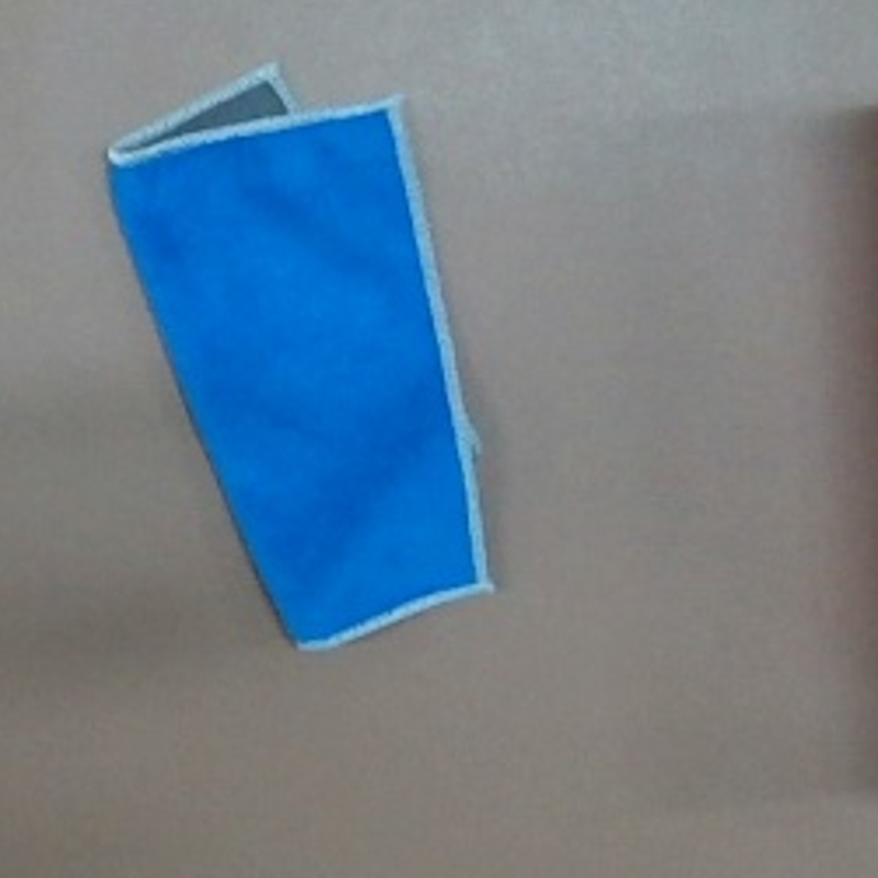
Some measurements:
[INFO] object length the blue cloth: 25.7 centimeters
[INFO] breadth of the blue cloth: 12.5 centimeters
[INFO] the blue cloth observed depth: 61.2 centimeters
